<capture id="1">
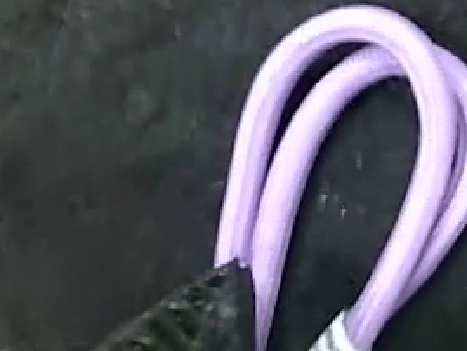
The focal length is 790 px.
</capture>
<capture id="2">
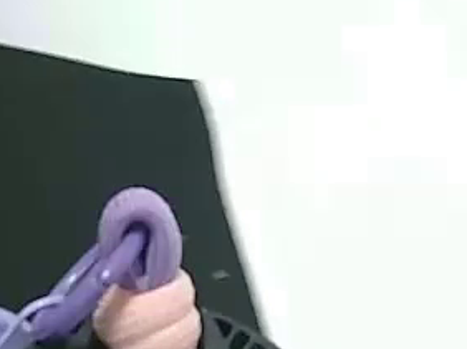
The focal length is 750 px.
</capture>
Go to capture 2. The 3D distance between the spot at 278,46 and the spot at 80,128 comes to 19.7 cm.
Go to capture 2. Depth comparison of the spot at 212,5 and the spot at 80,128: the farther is the spot at 212,5.
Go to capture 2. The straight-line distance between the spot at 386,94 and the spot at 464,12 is 7.9 cm.
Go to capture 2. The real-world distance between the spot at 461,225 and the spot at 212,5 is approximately 29.3 cm.
